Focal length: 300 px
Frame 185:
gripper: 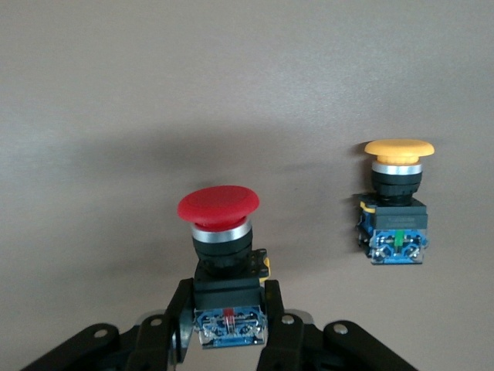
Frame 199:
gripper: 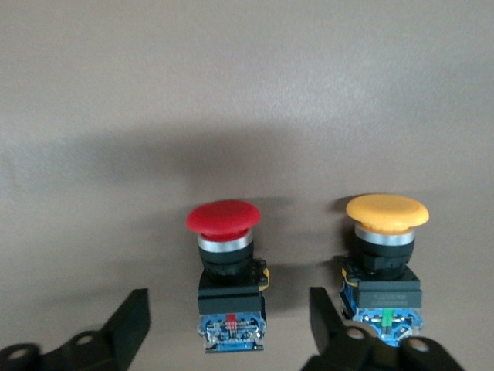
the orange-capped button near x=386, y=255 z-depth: 15 centimetres
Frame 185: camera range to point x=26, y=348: 24 centimetres
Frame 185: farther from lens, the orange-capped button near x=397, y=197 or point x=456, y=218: point x=456, y=218
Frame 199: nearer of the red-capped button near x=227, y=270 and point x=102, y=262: the red-capped button near x=227, y=270
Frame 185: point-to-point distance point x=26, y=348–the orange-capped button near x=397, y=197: 31 centimetres
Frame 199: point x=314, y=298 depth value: 14 centimetres
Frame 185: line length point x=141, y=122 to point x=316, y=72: 12 centimetres
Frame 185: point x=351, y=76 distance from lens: 19 centimetres
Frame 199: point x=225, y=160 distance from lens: 17 centimetres
